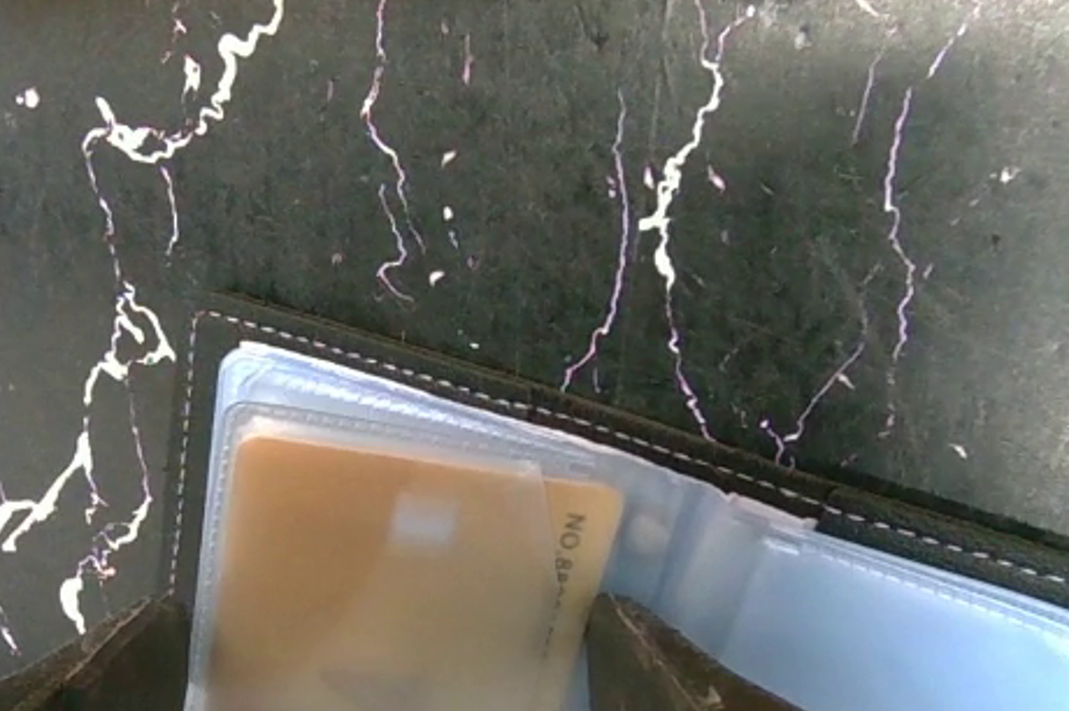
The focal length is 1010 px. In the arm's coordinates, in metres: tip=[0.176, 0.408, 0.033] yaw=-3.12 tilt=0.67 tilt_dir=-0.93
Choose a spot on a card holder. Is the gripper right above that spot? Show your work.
Card holder: at (1030, 672)
Going straight down, the gripper lands at: (381, 617)
Offset right in the picture ~ 0.085 m
Offset up in the picture ~ 0.004 m
Picture right, in the arm's axes = (cos(yaw), sin(yaw)) = (cos(-3.12), sin(-3.12)) = (-1.000, -0.022)
Picture up, in the arm's axes = (-sin(yaw), cos(yaw)) = (0.022, -1.000)
Move = offset right * picture right + offset up * picture up = 0.085 * (-1.000, -0.022) + 0.004 * (0.022, -1.000) = (-0.085, -0.006) m
New position = tip + move = (0.176, 0.408) + (-0.085, -0.006) = (0.091, 0.402) m
Length of the move = sqrt((-0.085)**2 + (-0.006)**2) = 0.085 m
Lined up (within 0.02 m)? 0.085 >= 0.02, so no
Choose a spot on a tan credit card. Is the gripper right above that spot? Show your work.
Tan credit card: at (407, 558)
Going straight down, the gripper lands at: (381, 617)
Offset right in the picture ~ 0.005 m
Offset up in the picture ~ 0.011 m
Picture right, in the arm's axes = (cos(yaw), sin(yaw)) = (cos(-3.12), sin(-3.12)) = (-1.000, -0.022)
Picture up, in the arm's axes = (-sin(yaw), cos(yaw)) = (0.022, -1.000)
Move = offset right * picture right + offset up * picture up = 0.005 * (-1.000, -0.022) + 0.011 * (0.022, -1.000) = (-0.005, -0.011) m
New position = tip + move = (0.176, 0.408) + (-0.005, -0.011) = (0.171, 0.397) m
Length of the move = sqrt((-0.005)**2 + (-0.011)**2) = 0.012 m
Lined up (within 0.02 m)? 0.012 < 0.02, so yes
